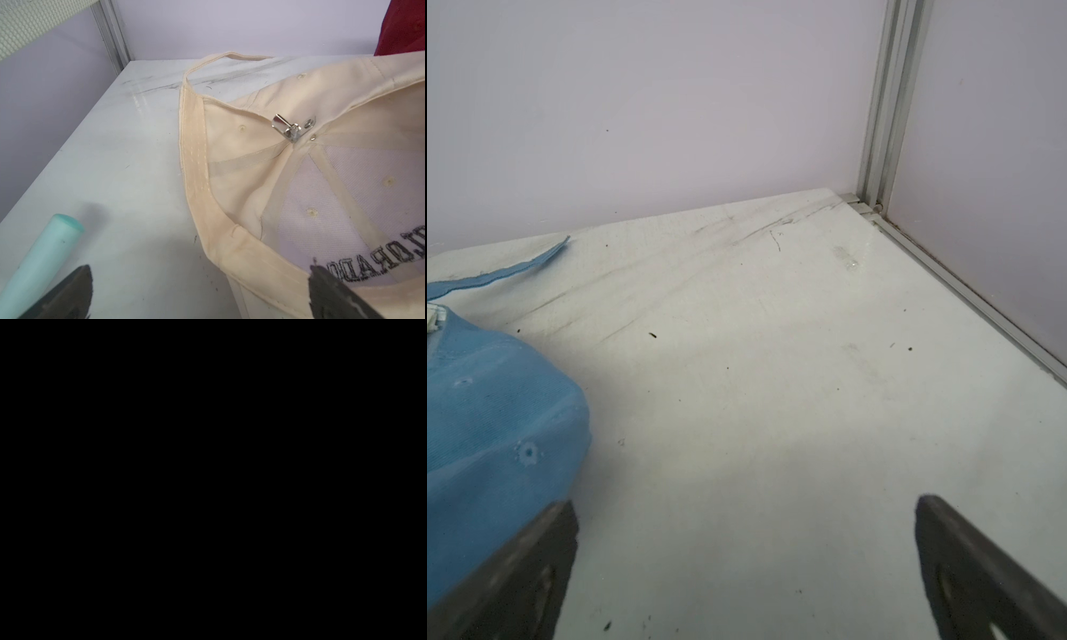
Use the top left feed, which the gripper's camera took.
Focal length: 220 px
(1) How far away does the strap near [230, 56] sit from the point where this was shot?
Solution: 38.8 cm.
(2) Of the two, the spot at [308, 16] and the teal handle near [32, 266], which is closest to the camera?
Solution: The teal handle near [32, 266].
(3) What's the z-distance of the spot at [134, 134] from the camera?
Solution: 27.7 cm.
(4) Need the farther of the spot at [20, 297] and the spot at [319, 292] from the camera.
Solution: The spot at [20, 297].
